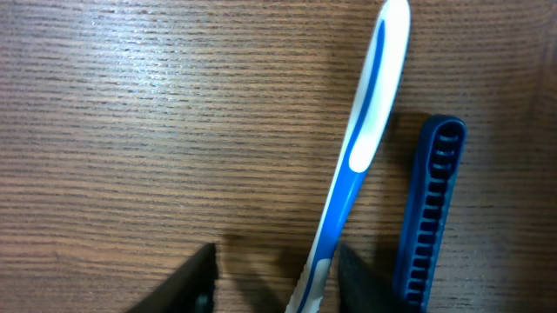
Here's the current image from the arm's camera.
Which one is closer to the lens, the spot at (104, 279) or the spot at (313, 33), in this image? the spot at (313, 33)
The spot at (477, 195) is less than 200 millimetres from camera, true? True or false? true
Tell me if the spot at (510, 101) is beyond 200 millimetres from the camera. True or false? false
What's the range from the camera to the spot at (153, 193)? No need to be exact. Spell it out. one hundred two millimetres
I want to know how far the spot at (438, 143) is from the camera. No need to be exact. Spell it out. eighty-five millimetres
